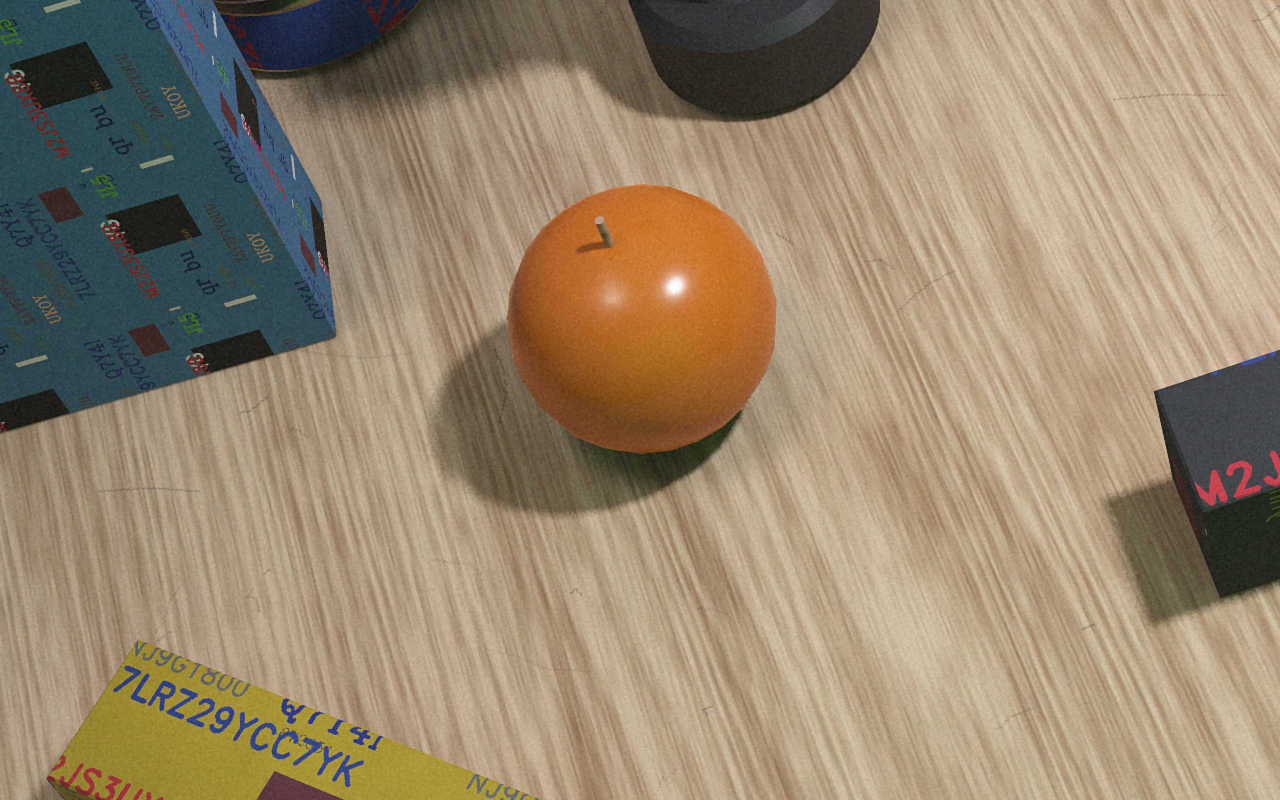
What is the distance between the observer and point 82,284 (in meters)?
0.860

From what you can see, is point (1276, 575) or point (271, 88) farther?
point (271, 88)

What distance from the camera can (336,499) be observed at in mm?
862

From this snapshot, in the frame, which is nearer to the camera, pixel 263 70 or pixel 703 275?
pixel 703 275

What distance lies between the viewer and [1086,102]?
2.867ft

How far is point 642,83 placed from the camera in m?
0.921

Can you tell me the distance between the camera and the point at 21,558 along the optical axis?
87.9 cm

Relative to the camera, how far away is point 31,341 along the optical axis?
2.875 feet

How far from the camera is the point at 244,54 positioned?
954mm

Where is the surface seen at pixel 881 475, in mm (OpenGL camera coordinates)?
(64, -20, -820)

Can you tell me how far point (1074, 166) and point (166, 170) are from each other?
249 mm

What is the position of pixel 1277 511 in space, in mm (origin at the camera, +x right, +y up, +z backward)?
(153, -27, -747)

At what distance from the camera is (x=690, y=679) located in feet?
2.623

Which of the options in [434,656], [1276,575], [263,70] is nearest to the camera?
[1276,575]

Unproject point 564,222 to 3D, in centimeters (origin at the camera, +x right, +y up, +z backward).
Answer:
(-2.0, 4.6, -81.5)

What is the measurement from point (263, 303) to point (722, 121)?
0.143m

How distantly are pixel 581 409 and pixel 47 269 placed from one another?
15.9cm

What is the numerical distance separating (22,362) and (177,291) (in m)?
0.052

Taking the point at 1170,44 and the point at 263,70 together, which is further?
the point at 263,70

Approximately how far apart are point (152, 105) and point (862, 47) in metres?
0.212

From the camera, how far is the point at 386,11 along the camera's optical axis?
948 mm

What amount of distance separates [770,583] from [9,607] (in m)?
0.219

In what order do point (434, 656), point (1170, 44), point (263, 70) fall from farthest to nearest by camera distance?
point (263, 70)
point (1170, 44)
point (434, 656)
